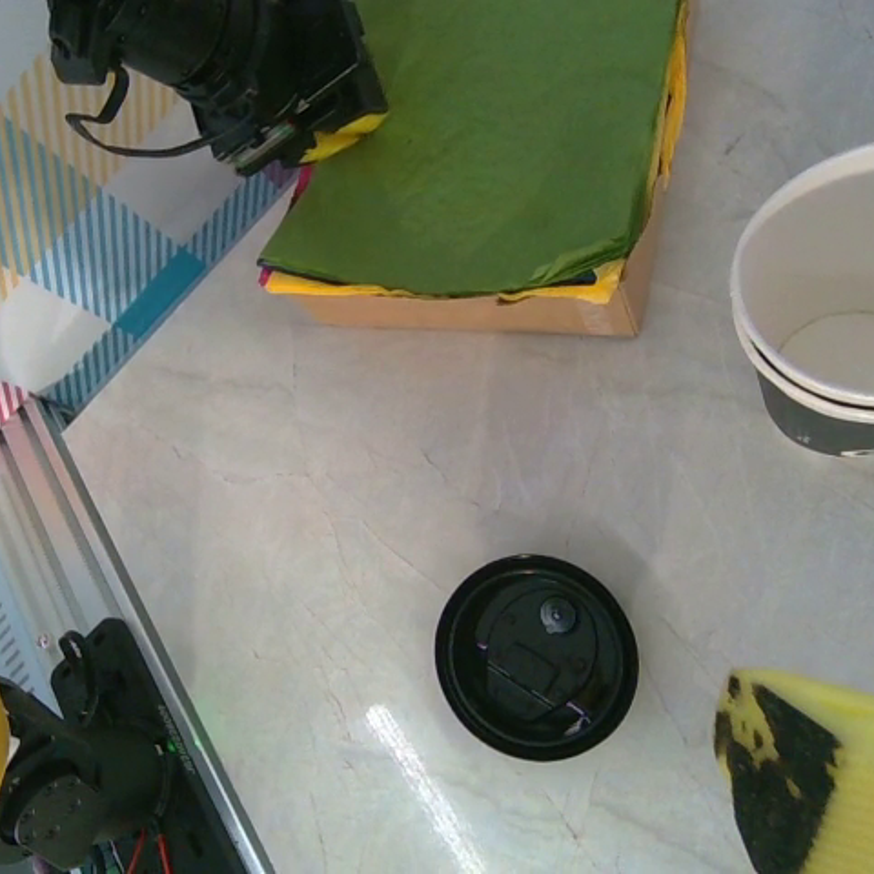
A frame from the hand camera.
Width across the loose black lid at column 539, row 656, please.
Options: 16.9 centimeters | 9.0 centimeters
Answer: 9.0 centimeters
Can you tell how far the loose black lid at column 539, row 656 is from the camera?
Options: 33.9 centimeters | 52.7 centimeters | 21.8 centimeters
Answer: 33.9 centimeters
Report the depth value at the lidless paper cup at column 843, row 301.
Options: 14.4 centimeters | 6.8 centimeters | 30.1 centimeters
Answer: 30.1 centimeters
